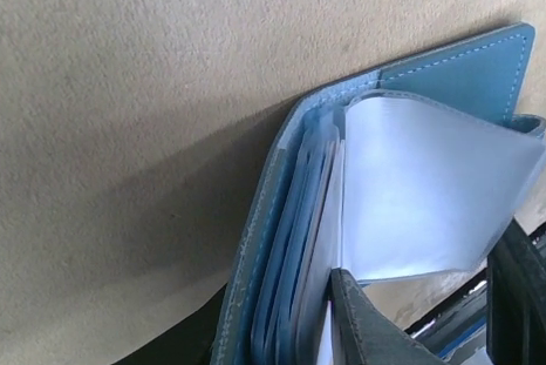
What forward advance puts the fingertips level with the card holder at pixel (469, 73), in inches? Number only.
1.9

Does the card holder appear on the right-hand side relative to the gripper? (yes/no)
Yes.

